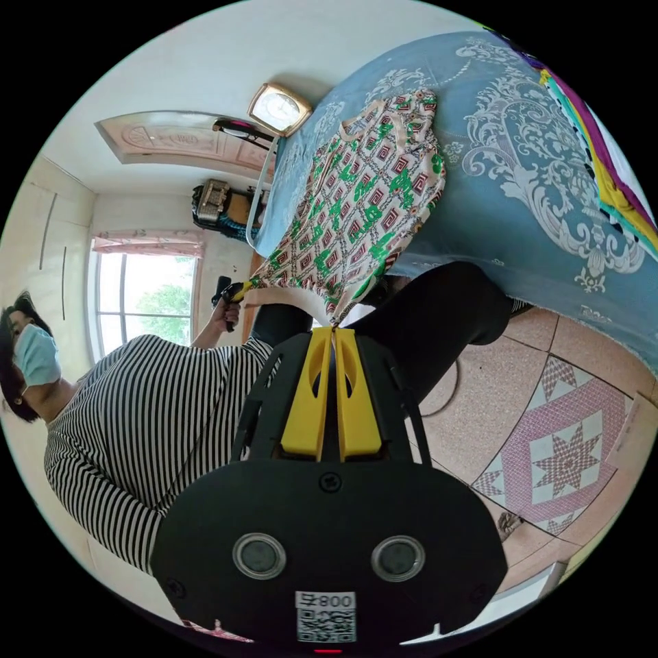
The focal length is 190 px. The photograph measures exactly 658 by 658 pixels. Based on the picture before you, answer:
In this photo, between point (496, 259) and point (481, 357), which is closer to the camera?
point (496, 259)

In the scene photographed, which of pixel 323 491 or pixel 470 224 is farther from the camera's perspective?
pixel 470 224

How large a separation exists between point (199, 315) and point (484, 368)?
4.918 meters

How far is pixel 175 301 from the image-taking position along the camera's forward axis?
3.510 metres

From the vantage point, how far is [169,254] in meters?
2.883

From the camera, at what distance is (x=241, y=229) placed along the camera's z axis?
3.021 meters

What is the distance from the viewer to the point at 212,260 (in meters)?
3.490

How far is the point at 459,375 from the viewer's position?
0.900 meters

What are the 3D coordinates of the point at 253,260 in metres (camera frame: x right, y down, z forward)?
(-1.757, -1.696, 3.960)

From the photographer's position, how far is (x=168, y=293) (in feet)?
11.021

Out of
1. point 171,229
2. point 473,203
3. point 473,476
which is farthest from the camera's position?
point 171,229

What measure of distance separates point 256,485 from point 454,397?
3.831ft

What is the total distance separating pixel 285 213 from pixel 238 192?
2.912m

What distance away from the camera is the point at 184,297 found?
3.593 m

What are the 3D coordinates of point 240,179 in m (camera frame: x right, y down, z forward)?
(-1.465, -2.515, 2.297)

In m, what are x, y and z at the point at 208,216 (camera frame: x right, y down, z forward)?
(-2.034, -1.963, 2.463)

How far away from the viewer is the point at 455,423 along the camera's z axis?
2.905 feet

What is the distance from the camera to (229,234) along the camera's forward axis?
3207 mm

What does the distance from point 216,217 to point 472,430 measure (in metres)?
4.068

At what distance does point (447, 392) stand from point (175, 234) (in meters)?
4.853

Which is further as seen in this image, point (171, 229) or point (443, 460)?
point (171, 229)

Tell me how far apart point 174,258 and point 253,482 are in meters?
4.861

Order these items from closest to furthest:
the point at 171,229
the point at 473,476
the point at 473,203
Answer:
the point at 473,203, the point at 473,476, the point at 171,229
